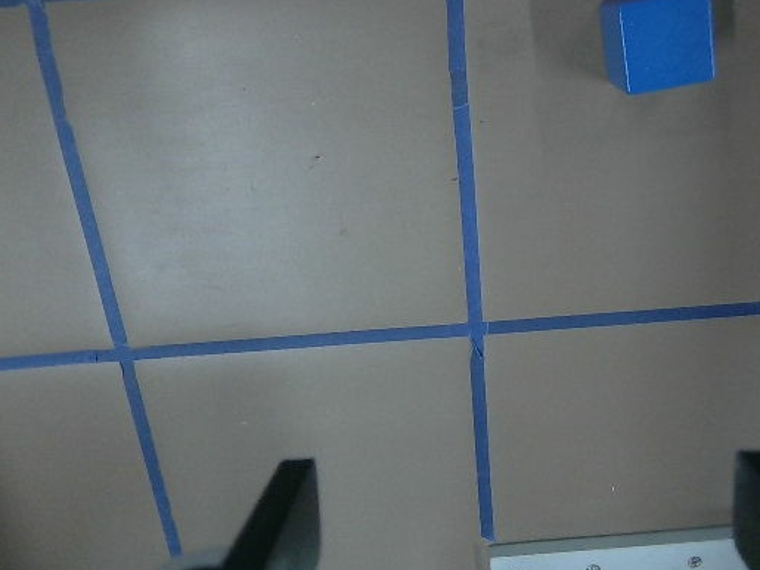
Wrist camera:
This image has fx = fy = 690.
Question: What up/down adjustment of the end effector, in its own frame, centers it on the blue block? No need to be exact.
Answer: Looks like 0.14 metres up.

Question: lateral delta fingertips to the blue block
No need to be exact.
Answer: Should be 0.09 metres right.

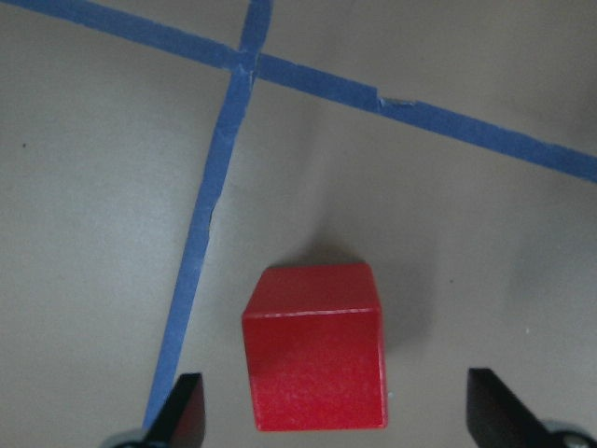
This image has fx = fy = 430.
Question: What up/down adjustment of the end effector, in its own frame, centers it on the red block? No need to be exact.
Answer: Looks like 0.03 metres up.

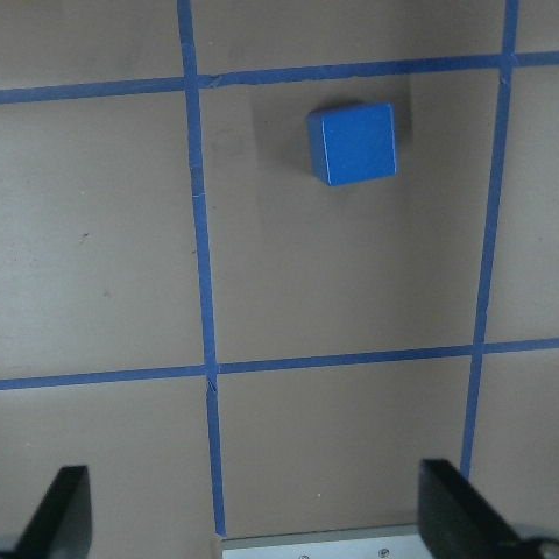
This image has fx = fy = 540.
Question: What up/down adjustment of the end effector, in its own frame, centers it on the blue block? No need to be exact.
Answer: Looks like 0.13 metres up.

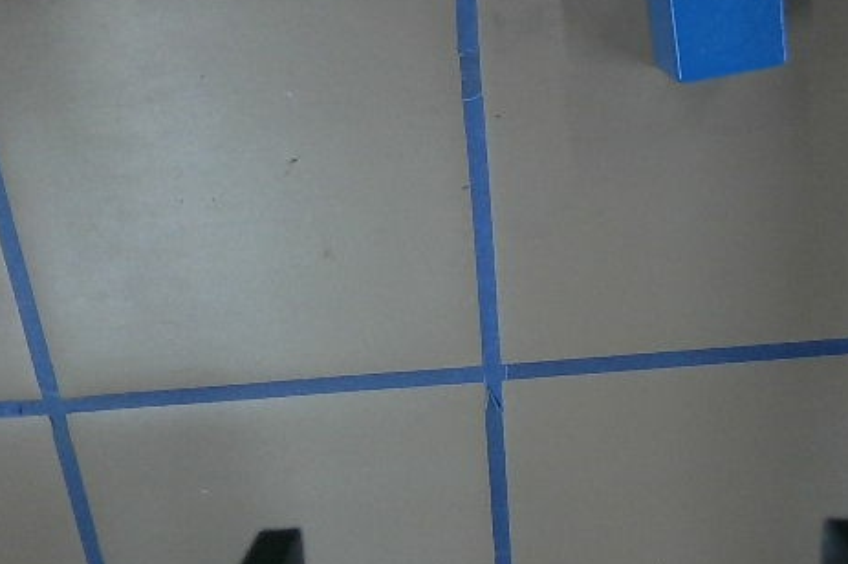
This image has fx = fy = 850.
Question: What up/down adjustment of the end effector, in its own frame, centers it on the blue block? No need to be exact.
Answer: Looks like 0.13 metres up.

